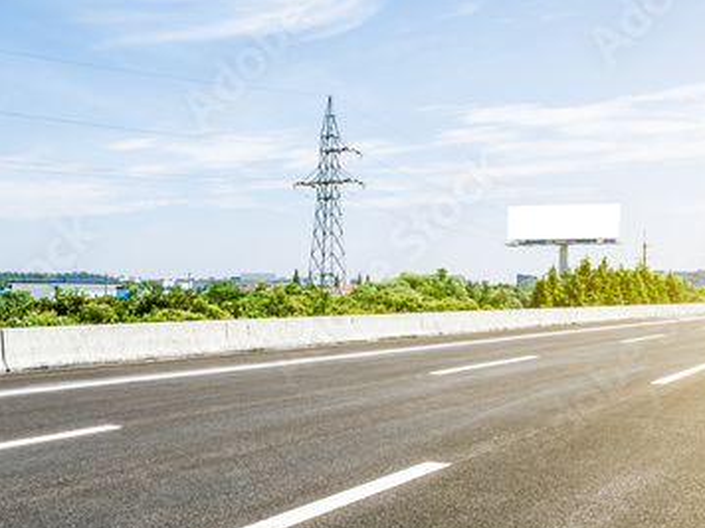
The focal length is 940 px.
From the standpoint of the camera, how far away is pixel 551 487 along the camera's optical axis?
22.0ft

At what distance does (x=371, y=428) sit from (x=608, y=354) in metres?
12.7

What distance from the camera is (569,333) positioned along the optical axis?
1334 inches

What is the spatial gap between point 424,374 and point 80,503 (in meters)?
10.2

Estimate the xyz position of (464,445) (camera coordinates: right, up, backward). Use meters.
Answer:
(0.90, -1.58, -8.32)

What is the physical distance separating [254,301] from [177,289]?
15.4ft

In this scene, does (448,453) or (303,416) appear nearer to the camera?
(448,453)

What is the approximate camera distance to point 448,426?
9.47 m

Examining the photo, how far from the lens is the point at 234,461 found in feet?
23.4

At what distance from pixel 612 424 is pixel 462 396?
98.1 inches

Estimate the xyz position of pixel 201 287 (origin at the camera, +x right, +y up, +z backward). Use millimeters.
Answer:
(-9692, -1575, -59068)

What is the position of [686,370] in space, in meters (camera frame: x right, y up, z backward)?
(5.31, -1.83, -16.86)

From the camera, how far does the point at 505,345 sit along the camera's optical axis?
25.4 meters

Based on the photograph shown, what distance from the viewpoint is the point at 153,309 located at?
41743 mm

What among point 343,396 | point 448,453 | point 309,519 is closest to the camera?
point 309,519

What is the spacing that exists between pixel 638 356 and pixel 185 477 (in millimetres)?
15446

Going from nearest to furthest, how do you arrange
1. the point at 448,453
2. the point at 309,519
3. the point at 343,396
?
the point at 309,519, the point at 448,453, the point at 343,396

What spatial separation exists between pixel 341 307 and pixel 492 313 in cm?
1515

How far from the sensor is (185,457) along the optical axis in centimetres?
719

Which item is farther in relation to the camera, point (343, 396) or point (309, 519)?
point (343, 396)

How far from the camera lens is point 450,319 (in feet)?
112

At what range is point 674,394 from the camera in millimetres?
12983
